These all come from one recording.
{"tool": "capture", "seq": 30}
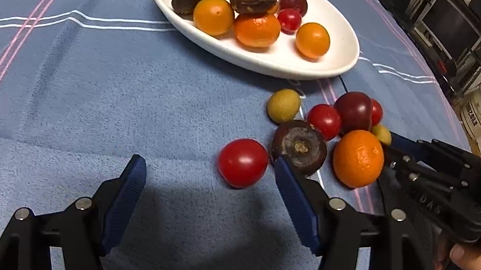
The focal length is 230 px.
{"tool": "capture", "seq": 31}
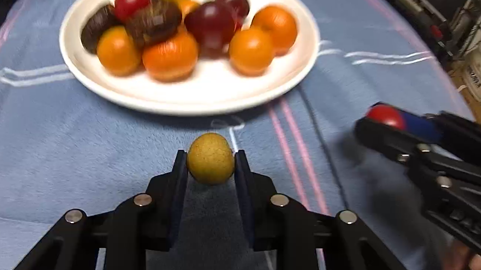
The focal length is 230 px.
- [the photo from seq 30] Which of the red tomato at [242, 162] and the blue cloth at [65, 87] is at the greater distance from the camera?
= blue cloth
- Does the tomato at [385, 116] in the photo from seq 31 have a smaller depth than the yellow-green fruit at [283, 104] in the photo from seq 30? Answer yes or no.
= yes
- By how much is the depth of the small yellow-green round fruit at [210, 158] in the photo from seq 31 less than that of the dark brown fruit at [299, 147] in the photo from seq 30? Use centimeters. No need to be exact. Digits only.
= 4
